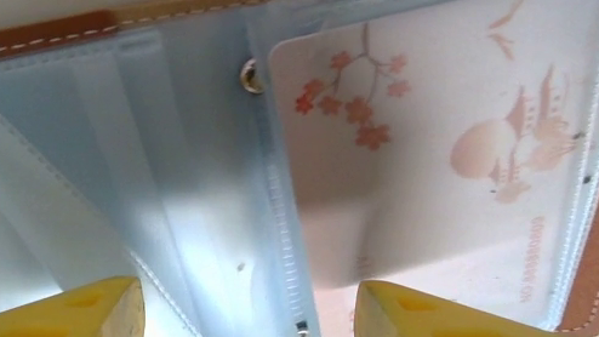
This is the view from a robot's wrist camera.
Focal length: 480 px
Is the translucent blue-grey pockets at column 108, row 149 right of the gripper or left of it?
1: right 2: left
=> 2: left
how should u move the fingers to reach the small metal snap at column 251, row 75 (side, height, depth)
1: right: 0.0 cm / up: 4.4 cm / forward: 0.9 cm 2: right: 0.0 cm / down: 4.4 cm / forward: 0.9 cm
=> 1: right: 0.0 cm / up: 4.4 cm / forward: 0.9 cm
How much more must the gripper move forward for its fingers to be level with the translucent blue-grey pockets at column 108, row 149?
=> 0.7 cm
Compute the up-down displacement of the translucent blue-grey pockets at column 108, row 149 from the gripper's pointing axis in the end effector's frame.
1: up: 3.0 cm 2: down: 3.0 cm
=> 1: up: 3.0 cm
